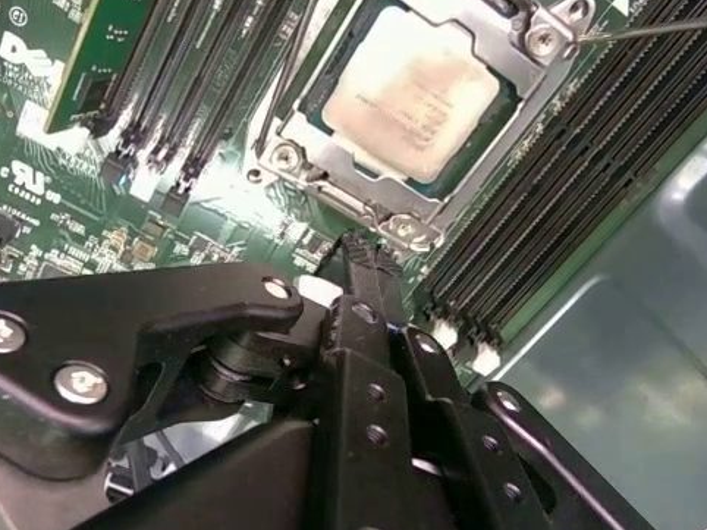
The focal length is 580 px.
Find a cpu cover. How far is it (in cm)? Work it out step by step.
Position in the image: (351, 190)
Edge pixels: (321, 31), (521, 135)
Apparent span = sqrt((521 - 321)^2 + (135 - 31)^2) = 225 px
Actual span: about 7.1 cm
Depth = focal length * actual span / apparent span = 580 * 7.1 / 225 = 18.3 cm
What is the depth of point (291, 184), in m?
0.195
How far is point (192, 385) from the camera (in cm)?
10.8
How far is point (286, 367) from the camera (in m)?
0.114
